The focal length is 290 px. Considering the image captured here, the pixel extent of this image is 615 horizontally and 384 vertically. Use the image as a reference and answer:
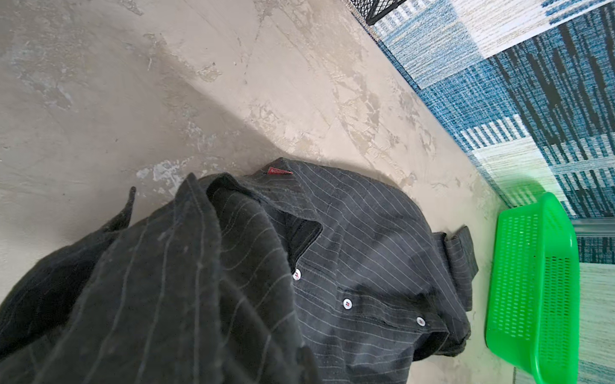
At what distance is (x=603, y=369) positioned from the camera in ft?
2.076

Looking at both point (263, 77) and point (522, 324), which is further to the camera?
point (522, 324)

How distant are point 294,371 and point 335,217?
278mm

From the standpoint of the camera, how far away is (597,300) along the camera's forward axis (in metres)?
0.690

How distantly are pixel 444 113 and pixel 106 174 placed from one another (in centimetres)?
59.9

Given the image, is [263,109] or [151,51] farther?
[263,109]

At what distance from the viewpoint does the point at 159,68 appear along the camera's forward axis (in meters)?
0.270

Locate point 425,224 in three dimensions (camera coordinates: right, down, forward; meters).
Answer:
(0.180, 0.048, 0.450)

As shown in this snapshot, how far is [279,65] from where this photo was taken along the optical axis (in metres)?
0.357

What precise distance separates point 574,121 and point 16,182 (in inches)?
30.59

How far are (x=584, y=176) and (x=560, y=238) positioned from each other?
177 millimetres

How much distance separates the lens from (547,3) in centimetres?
40.1

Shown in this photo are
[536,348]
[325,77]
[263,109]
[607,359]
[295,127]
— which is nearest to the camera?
[263,109]

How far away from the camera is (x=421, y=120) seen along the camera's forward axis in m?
0.544

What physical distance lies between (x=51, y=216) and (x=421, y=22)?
52.8 centimetres

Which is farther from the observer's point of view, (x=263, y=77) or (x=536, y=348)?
(x=536, y=348)

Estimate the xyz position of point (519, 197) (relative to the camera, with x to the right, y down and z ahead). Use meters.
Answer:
(0.548, 0.014, 0.768)

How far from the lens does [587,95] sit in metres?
0.491

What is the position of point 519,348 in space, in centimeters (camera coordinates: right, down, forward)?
(39.8, 27.6, 55.0)

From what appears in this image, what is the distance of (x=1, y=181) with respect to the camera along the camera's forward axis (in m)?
0.195

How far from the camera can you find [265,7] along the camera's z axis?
1.161ft

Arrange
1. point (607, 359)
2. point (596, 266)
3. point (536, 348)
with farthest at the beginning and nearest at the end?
point (596, 266)
point (607, 359)
point (536, 348)

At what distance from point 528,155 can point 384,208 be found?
1.460 ft
